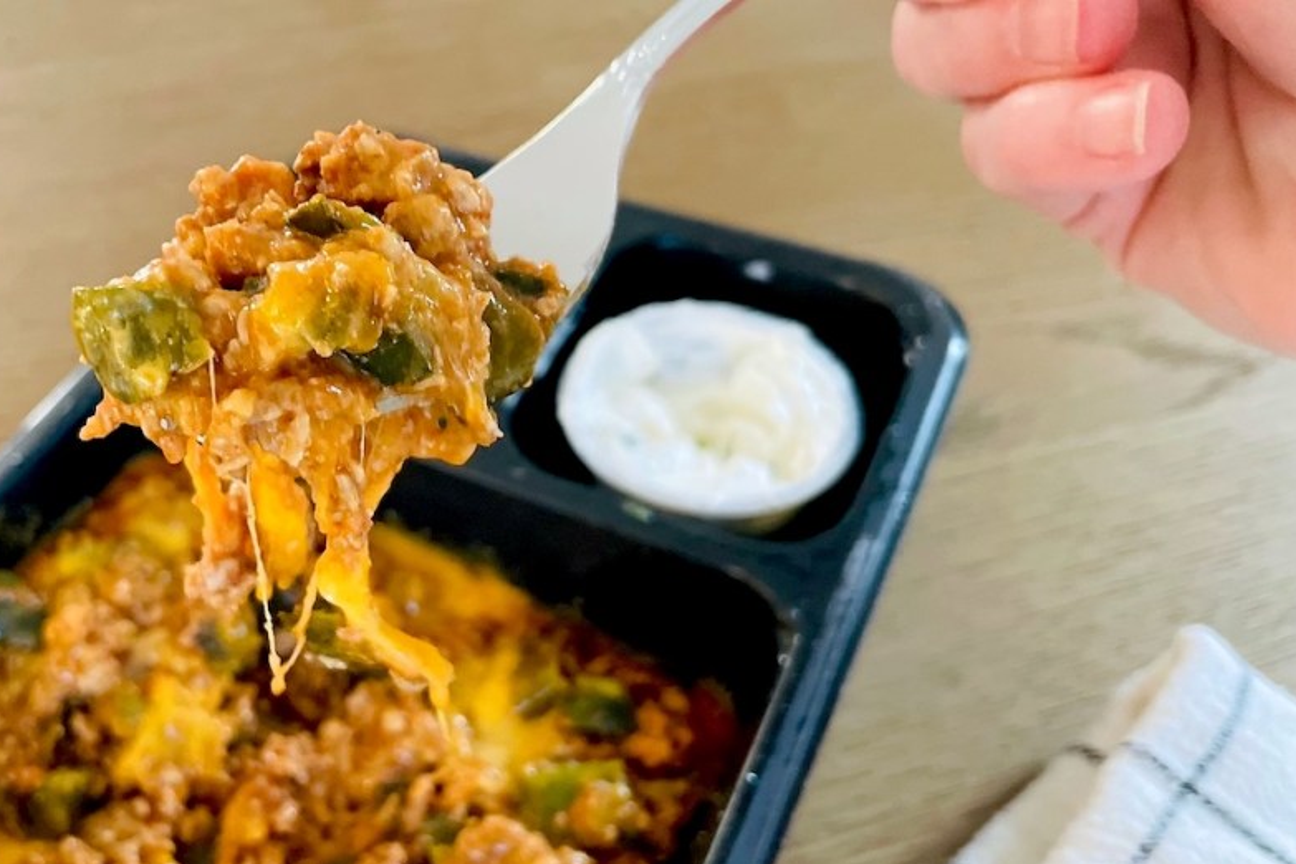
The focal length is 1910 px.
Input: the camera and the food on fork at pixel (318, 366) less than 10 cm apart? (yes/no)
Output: No.
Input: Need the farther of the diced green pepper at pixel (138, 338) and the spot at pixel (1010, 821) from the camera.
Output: The spot at pixel (1010, 821).
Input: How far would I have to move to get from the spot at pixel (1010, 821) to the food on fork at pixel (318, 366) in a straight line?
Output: 14.0 cm.
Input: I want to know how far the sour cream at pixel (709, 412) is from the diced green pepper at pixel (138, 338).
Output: 14.1 cm.
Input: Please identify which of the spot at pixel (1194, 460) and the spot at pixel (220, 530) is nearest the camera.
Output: The spot at pixel (220, 530).
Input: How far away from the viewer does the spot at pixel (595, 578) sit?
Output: 35.0 cm.
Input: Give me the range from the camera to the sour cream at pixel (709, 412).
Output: 37.6 cm.
